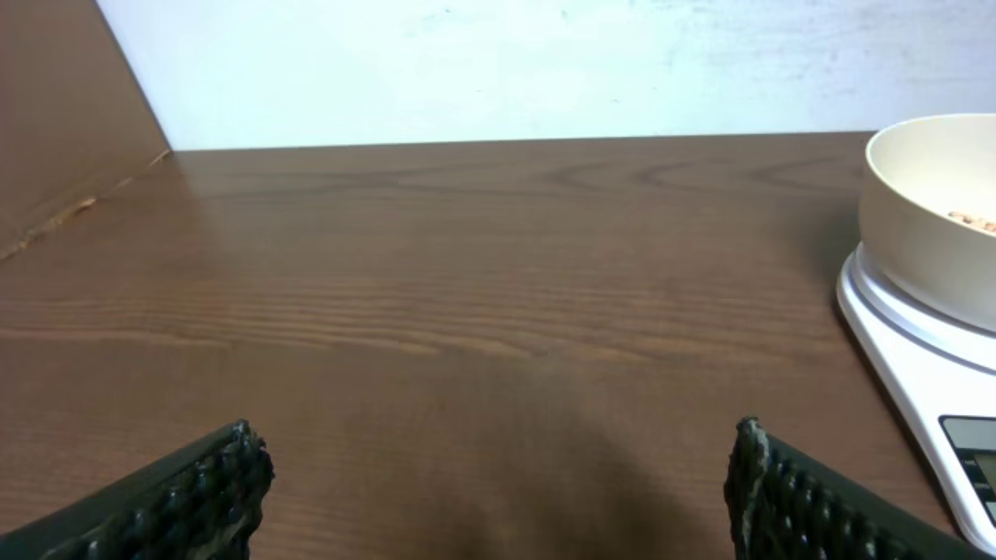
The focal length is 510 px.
(1) Where does the scale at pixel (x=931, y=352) sit, left or right, with respect to the gripper?
1: left
2: right
Solution: 2
(2) How close are the fingertips to the bowl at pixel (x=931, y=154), distance-wise?
1: 76.4 centimeters
2: 26.4 centimeters
3: 53.6 centimeters
4: 37.6 centimeters
Solution: 4
(3) Where along the depth axis is the scale, counting from the camera?
1: 45.0 centimeters
2: 75.0 centimeters
3: 27.0 centimeters
4: 125.0 centimeters
Solution: 3
